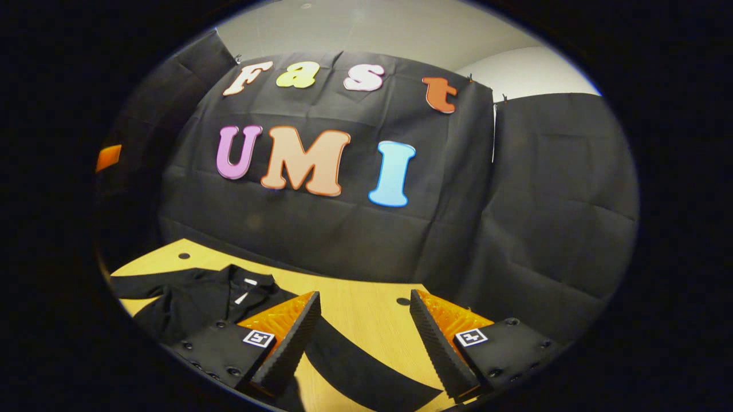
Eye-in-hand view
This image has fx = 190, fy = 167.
Compared with the tabletop at <355, 309>, is pixel <218, 255> closer to the camera? Yes or no? Answer: no
How far is pixel <268, 247> from where the picture was taken? Answer: 77.7 centimetres
Give the depth of pixel <486, 279> relative to the camera. Answer: 76.2 centimetres
Please compute the straight-line distance between the tabletop at <355, 309> and pixel <218, 255>. Answer: 60.0 centimetres
How far away from the viewer does pixel <346, 236> sit? Answer: 76.7 centimetres
Find the depth of pixel <483, 166>. Answer: 76.4 centimetres
